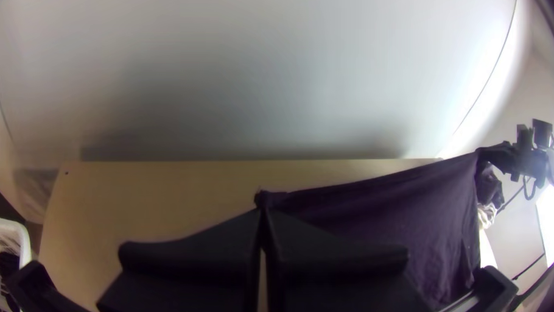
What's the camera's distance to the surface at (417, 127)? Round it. 68 cm.
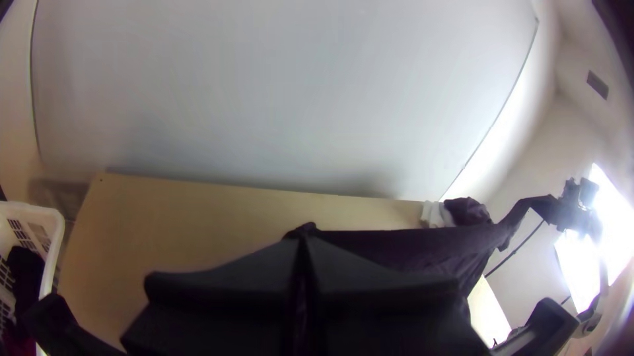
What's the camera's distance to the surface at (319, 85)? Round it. 54 cm.
